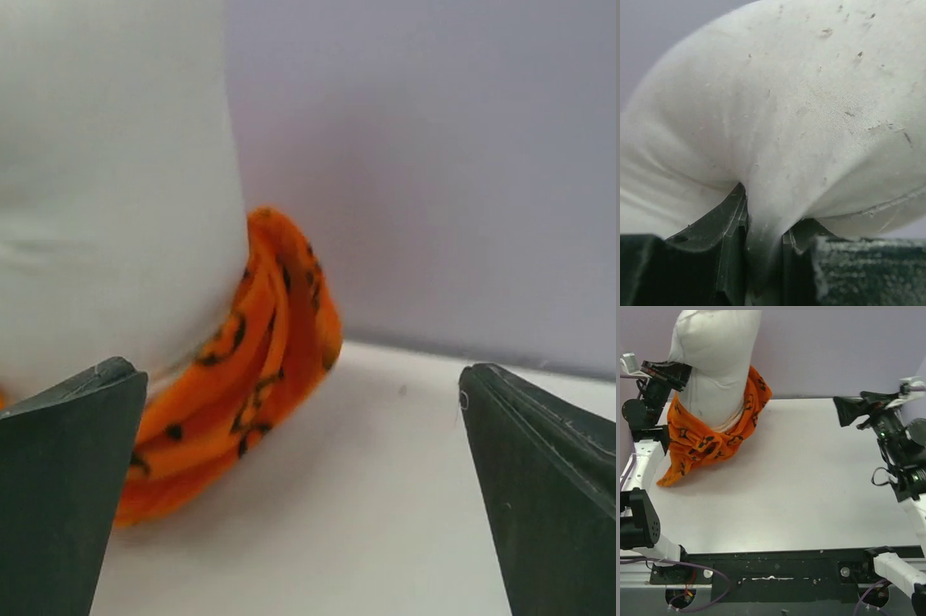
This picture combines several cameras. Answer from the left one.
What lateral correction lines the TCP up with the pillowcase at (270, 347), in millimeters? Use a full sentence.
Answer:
For the fingers to line up with the pillowcase at (270, 347), the hand should shift 37 millimetres left.
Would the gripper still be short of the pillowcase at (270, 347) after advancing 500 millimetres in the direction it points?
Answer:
No.
